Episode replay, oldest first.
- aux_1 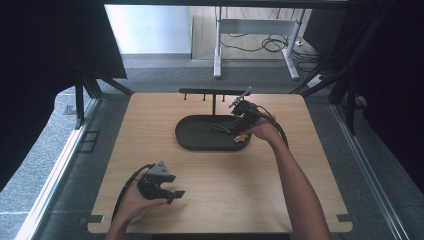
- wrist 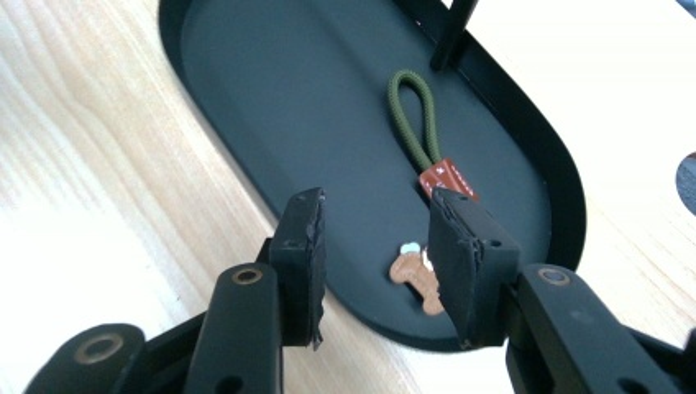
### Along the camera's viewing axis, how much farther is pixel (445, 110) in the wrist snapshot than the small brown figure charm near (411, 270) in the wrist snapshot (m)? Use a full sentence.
From the camera, pixel (445, 110) in the wrist snapshot is more distant than the small brown figure charm near (411, 270) in the wrist snapshot by 0.031 meters.

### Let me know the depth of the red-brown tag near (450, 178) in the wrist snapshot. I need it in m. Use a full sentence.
The red-brown tag near (450, 178) in the wrist snapshot has a depth from the camera of 0.213 meters.

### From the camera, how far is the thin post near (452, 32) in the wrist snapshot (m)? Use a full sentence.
The distance from the camera to the thin post near (452, 32) in the wrist snapshot is 0.202 meters.

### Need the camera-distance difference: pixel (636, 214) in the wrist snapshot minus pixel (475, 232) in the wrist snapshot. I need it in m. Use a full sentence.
Pixel (636, 214) in the wrist snapshot is more remote from the camera than pixel (475, 232) in the wrist snapshot by 0.141 meters.

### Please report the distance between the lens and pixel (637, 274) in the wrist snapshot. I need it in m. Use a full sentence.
As far as I can tell, pixel (637, 274) in the wrist snapshot is 0.212 meters from the camera.

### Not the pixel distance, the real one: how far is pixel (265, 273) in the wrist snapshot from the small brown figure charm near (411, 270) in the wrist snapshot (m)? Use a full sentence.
The actual distance between pixel (265, 273) in the wrist snapshot and the small brown figure charm near (411, 270) in the wrist snapshot is close to 0.142 meters.

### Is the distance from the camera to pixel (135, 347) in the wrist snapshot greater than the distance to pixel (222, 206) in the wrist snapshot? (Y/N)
N.

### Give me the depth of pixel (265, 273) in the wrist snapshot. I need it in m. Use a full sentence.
The camera sees pixel (265, 273) in the wrist snapshot at a depth of 0.070 meters.

